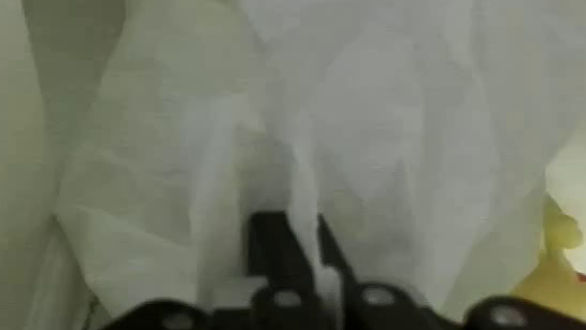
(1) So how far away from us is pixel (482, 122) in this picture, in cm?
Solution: 17.2 cm
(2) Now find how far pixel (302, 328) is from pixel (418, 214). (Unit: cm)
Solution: 5.5 cm
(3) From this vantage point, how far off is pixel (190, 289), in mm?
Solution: 161 mm
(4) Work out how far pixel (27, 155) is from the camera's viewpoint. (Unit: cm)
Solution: 16.9 cm
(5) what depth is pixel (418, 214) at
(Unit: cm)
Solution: 16.6 cm
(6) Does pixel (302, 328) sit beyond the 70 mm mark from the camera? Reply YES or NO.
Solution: YES
